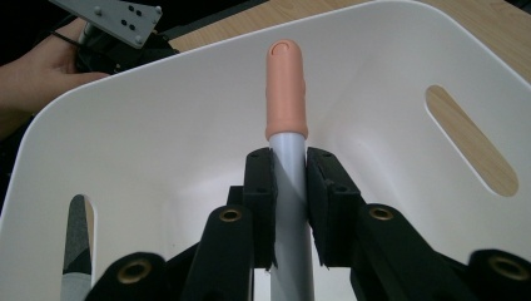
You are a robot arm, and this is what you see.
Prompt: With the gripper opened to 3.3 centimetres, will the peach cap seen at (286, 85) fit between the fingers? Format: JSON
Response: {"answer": true}

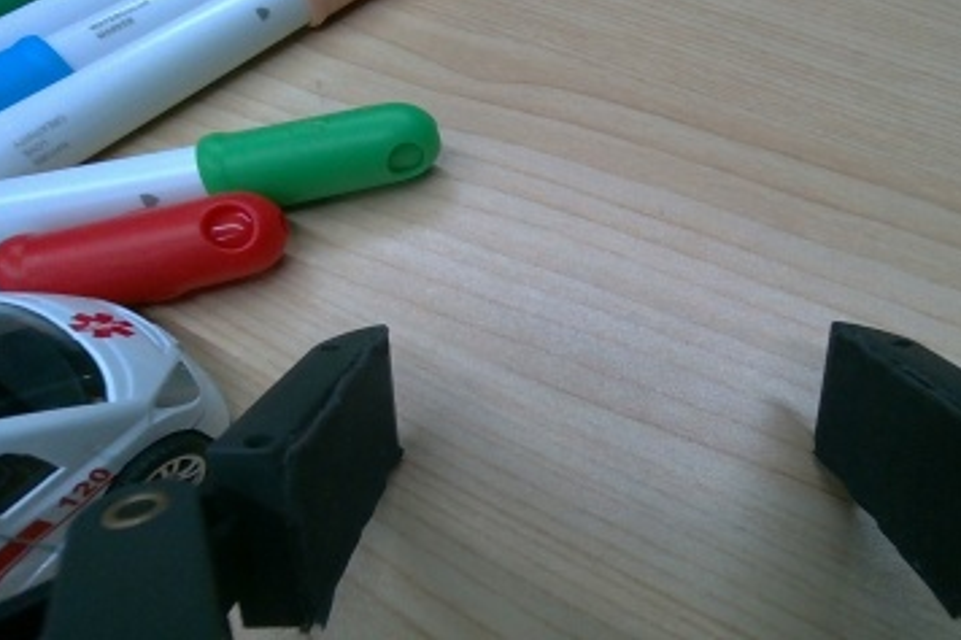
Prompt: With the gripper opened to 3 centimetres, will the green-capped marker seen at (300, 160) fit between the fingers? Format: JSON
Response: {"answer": true}

